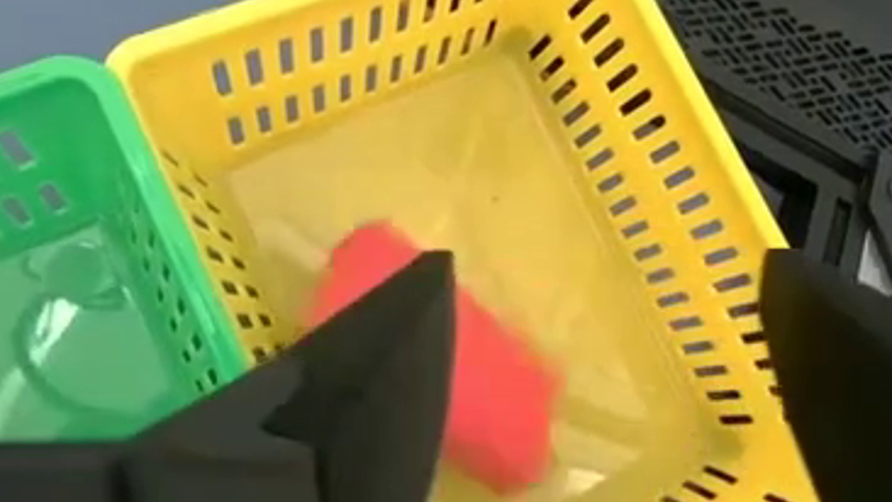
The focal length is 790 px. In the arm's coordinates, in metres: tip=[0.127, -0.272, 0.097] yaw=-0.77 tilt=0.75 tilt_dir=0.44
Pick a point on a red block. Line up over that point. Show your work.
Red block: at (500, 403)
Going straight down, the gripper lands at: (451, 342)
Error right in the image ~ 0.008 m
Error up in the image ~ -0.014 m
Image right, in the arm's axes = (cos(yaw), sin(yaw)) = (cos(-0.77), sin(-0.77)) = (0.718, -0.696)
Image up, in the arm's axes = (-sin(yaw), cos(yaw)) = (0.696, 0.718)
Move = error right * image right + error up * image up = 0.008 * (0.718, -0.696) + (-0.014) * (0.696, 0.718) = (-0.004, -0.016) m
New position = tip + move = (0.127, -0.272) + (-0.004, -0.016) = (0.123, -0.288) m
Length of the move = sqrt((-0.004)**2 + (-0.016)**2) = 0.016 m
Lined up before moving (within 0.02 m)? 0.016 < 0.02, so yes
